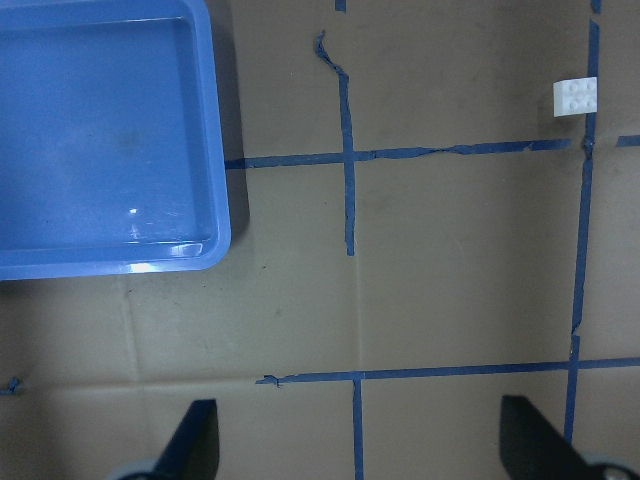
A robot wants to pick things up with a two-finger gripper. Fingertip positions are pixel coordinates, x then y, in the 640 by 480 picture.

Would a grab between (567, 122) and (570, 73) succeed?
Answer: Yes

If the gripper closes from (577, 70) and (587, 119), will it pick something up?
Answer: Yes

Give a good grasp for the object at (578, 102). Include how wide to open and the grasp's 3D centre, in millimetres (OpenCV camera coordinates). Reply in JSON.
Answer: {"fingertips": [[539, 99], [598, 96]], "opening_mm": 56, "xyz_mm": [234, -133, 443]}

